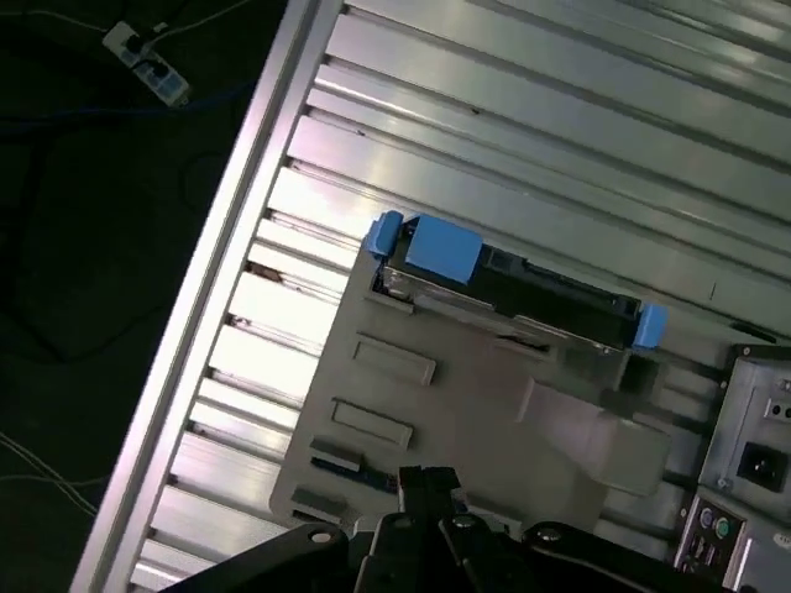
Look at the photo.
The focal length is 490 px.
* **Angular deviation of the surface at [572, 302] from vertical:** 86 deg
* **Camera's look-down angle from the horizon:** 87 deg
